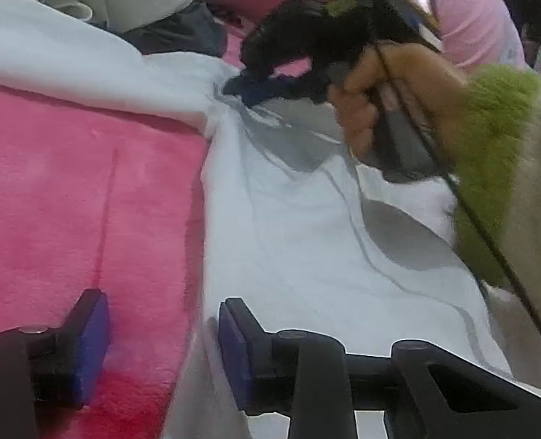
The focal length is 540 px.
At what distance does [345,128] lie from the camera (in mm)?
357

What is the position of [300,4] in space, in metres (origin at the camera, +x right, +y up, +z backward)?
(0.024, 0.146, -0.355)

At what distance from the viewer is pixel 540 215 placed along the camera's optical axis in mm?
270

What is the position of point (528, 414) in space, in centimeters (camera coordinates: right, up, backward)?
(4.1, -3.0, -7.5)

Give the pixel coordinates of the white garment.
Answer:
[306, 228]

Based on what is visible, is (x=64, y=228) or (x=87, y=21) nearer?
(x=64, y=228)

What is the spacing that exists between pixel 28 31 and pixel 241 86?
17.2 centimetres

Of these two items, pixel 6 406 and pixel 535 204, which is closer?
pixel 6 406

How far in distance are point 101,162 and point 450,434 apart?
19.3cm

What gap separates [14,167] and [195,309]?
0.087 meters

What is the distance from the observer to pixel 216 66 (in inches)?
16.89

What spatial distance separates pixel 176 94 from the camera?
12.31 inches

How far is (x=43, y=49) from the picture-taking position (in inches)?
10.72

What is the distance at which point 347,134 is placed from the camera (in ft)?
1.178

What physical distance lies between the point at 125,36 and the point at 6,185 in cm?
27.6

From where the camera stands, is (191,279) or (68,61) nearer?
(191,279)

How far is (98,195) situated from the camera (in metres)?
0.204

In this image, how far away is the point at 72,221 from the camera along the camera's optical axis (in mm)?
180
